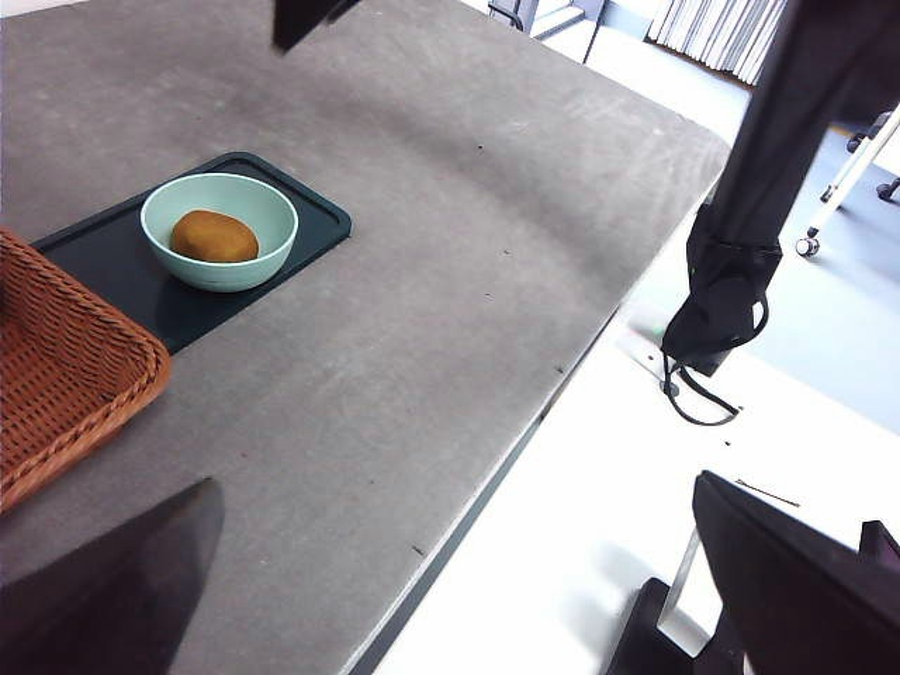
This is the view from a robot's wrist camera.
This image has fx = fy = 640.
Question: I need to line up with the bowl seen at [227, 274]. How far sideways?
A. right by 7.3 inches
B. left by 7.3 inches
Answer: B.

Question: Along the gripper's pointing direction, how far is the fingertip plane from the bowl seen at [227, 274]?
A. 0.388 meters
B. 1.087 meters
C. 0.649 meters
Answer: A.

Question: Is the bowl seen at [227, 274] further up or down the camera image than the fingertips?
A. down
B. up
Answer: B.

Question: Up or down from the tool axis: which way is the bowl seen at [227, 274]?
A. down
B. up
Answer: A.

